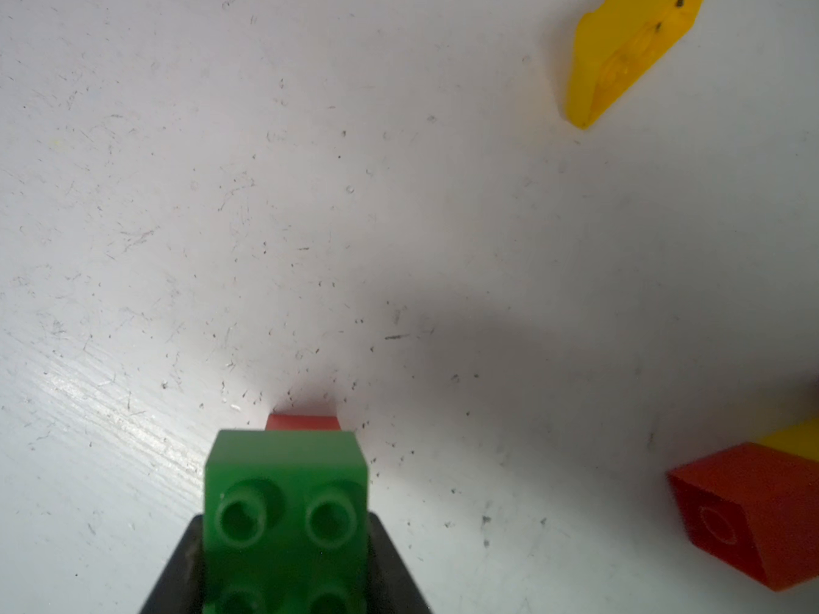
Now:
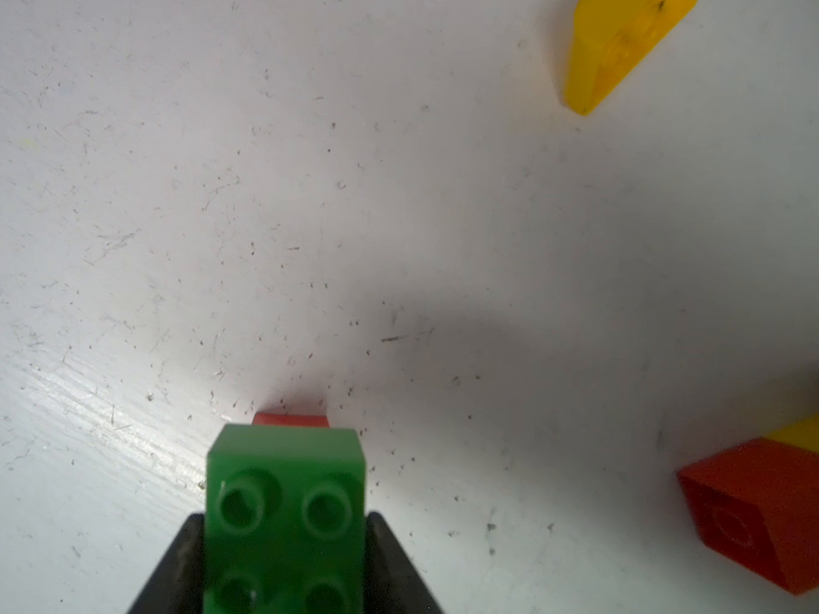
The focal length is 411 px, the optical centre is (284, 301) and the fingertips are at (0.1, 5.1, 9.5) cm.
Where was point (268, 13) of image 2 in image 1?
[284, 26]
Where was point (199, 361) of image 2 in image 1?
[212, 353]
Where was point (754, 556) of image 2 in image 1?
[737, 554]
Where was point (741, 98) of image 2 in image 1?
[736, 115]
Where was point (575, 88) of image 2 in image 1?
[575, 103]
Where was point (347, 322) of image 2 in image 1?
[353, 320]
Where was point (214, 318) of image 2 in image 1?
[226, 312]
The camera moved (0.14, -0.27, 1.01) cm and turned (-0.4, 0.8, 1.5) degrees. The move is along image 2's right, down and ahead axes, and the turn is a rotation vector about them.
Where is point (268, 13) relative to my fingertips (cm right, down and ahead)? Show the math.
In image 1: (284, 26)
Lens distortion: small
Corrected for the turn = (284, 26) rotated by (0.4, -0.8, -1.5) degrees = (271, 22)
Disparity in y = 22 - 13 = 9 px, too small to triangulate
Estimated depth ~ 18.3 cm
Right of the camera ~ -0.7 cm
Down from the camera ~ -12.0 cm
Offset = (right, down, depth) - fingertips = (-0.7, -12.0, 18.3) - (0.1, 5.1, 9.5) = (-0.8, -17.1, 8.8) cm
Would closing now pinch that exact spot? no
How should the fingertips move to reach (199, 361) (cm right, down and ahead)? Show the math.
In image 1: (212, 353)
Lens distortion: small
Corrected for the turn = (212, 353) rotated by (0.4, -0.8, -1.5) degrees = (207, 352)
Disparity in y = 352 - 361 = -9 px, too small to triangulate
Estimated depth ~ 18.1 cm
Right of the camera = (x - centre x) * depth / focal length = (199 - 284) * 18.1 / 411 = -3.7 cm
Down from the camera = (y - centre y) * depth / focal length = (361 - 301) * 18.1 / 411 = 2.6 cm
Offset = (right, down, depth) - fingertips = (-3.7, 2.6, 18.1) - (0.1, 5.1, 9.5) = (-3.8, -2.5, 8.6) cm
Would closing now pinch that exact spot? no
